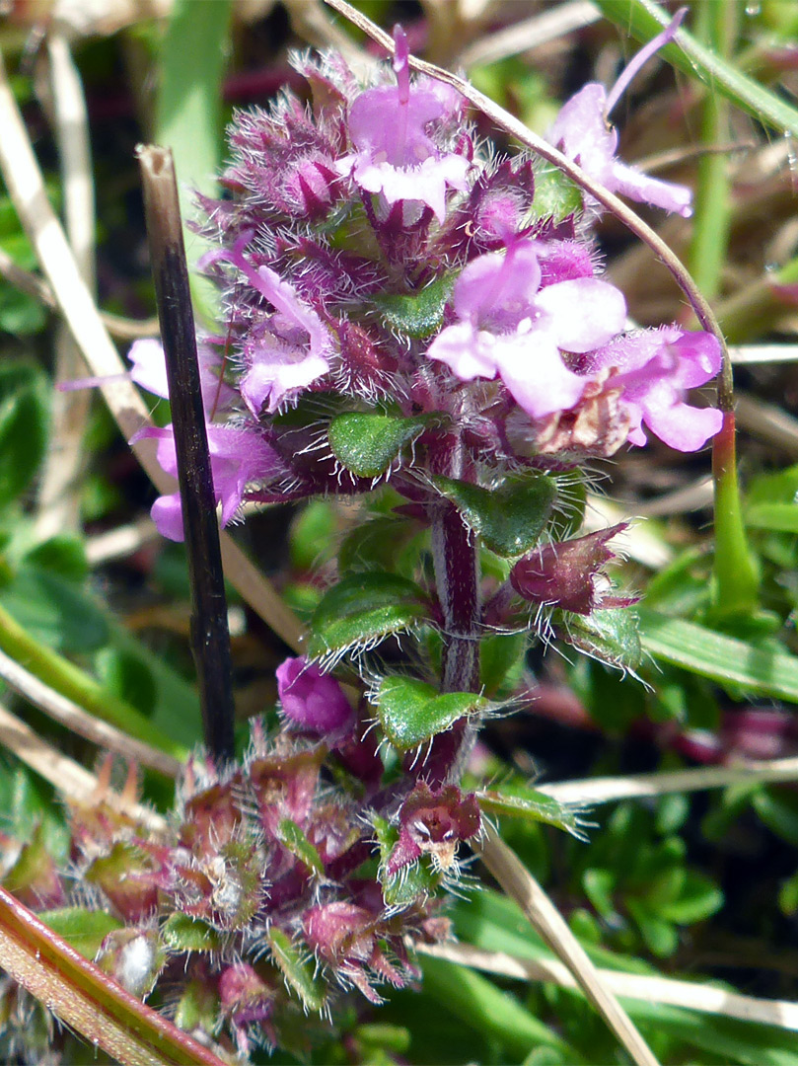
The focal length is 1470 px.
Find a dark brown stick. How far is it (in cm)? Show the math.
Location: (188, 452)
Edge pixels: (150, 145), (223, 759)
Size in pixels = √((223 − 150)² + (759 − 145)²) = 618 px
Physical size ≈ 2.1 cm
Distance from the camera = focal length × physical size / size in pixels = 1470 × 2.1 / 618 = 5.0 cm
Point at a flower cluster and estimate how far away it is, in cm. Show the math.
Location: (421, 301)
Edge pixels: (208, 263), (719, 356)
Size in pixels = √((719 − 208)² + (356 − 263)²) = 519 px
Physical size ≈ 1.7 cm
Distance from the camera = focal length × physical size / size in pixels = 1470 × 1.7 / 519 = 4.8 cm
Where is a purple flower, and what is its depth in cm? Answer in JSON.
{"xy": [603, 137], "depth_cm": 5.2}
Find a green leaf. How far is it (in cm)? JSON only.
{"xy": [488, 1010], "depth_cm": 6.0}
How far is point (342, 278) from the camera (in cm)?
4.9
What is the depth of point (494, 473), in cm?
5.0
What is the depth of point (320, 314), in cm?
4.8
